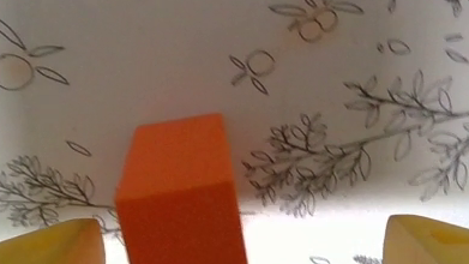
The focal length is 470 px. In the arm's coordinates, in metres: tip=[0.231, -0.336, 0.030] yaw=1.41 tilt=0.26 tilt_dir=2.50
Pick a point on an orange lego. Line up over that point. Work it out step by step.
Orange lego: pixel (176, 192)
Going straight down, the gripper lands at: (244, 237)
Offset right in the image ≈ -0.013 m
Offset up in the image ≈ 0.017 m
Image right, in the arm's axes = (cos(yaw), sin(yaw)) = (cos(1.41), sin(1.41)) = (0.160, 0.987)
Image up, in the arm's axes = (-sin(yaw), cos(yaw)) = (-0.987, 0.160)
Move = offset right × image right + offset up × image up = -0.013 × (0.160, 0.987) + 0.017 × (-0.987, 0.160) = (-0.019, -0.010) m
New position = tip + move = (0.231, -0.336) + (-0.019, -0.010) = (0.212, -0.346) m
Distance to move = √((-0.019)² + (-0.010)²) = 0.021 m
Lined up before moving (within 0.02 m)? 0.021 ≥ 0.02, so no
